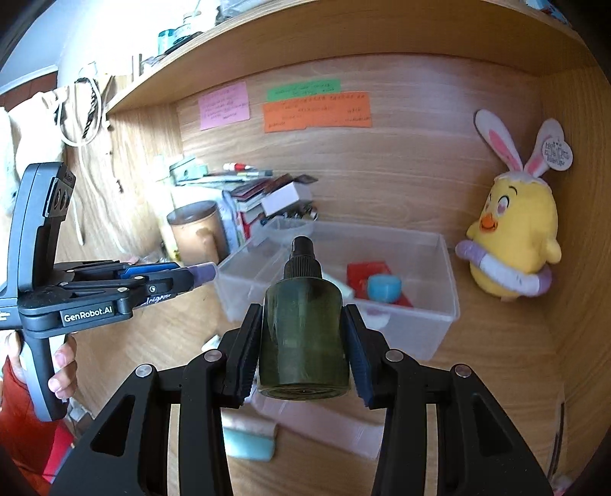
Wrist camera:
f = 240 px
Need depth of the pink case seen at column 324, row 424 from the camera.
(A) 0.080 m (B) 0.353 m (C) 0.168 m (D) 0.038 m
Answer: C
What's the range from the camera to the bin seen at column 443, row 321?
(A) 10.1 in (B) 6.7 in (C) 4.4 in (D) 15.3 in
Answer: B
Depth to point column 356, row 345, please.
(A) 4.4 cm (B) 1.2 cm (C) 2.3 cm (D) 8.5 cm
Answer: D
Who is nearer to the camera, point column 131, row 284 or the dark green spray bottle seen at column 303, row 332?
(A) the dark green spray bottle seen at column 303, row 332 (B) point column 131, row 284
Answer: A
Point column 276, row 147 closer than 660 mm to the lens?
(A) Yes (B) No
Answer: A
